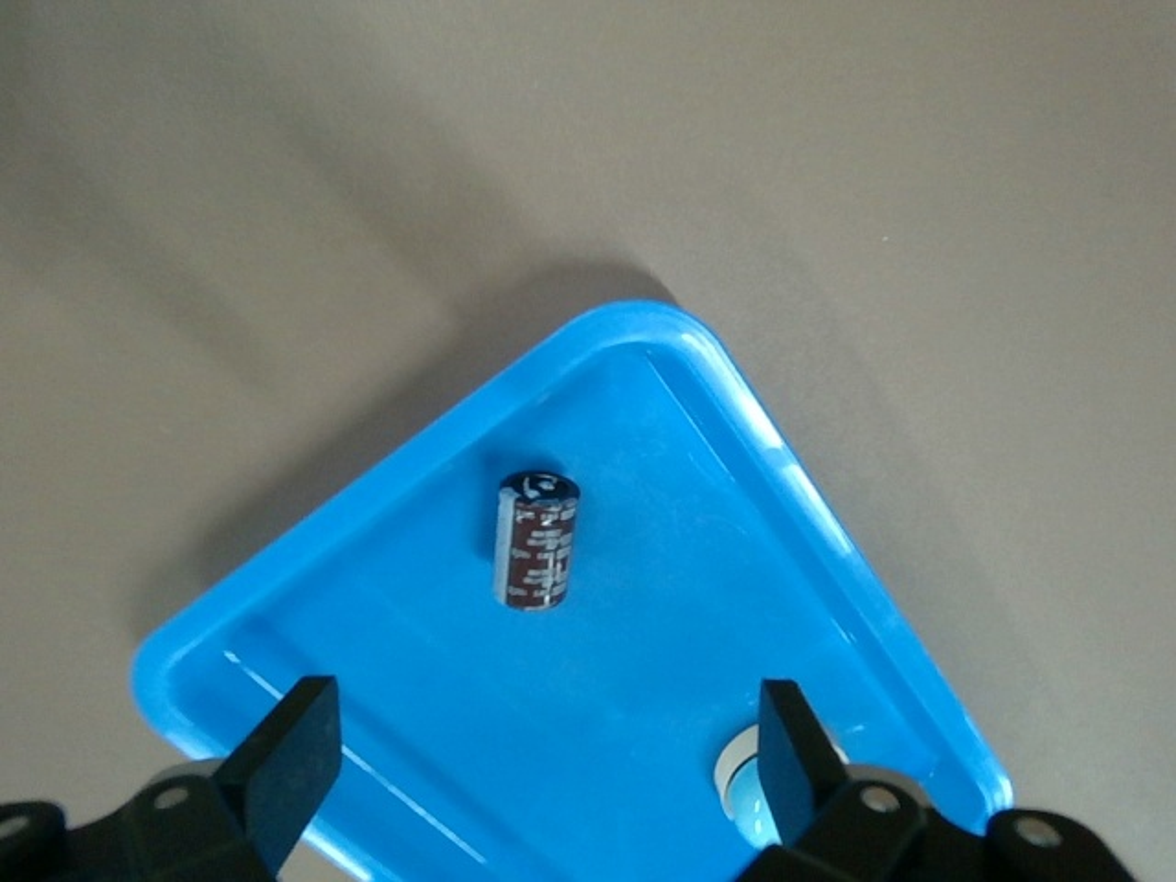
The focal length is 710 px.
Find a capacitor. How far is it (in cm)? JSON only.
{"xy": [537, 500], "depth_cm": 25.4}
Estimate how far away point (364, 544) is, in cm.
28.2
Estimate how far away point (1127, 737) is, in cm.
36.6
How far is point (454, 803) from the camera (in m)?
0.340
